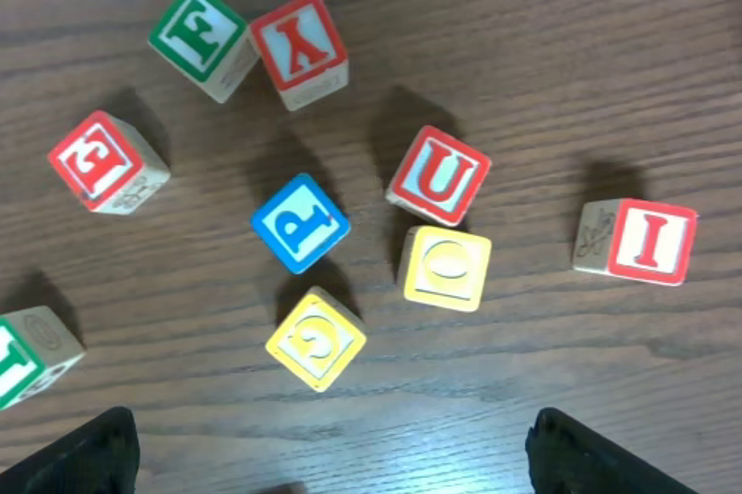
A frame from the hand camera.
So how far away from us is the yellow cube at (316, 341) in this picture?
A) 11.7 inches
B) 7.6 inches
B
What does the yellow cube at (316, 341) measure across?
1.2 inches
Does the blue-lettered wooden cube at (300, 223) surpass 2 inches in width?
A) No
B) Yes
A
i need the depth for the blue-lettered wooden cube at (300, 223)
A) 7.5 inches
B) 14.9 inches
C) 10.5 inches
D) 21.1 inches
A
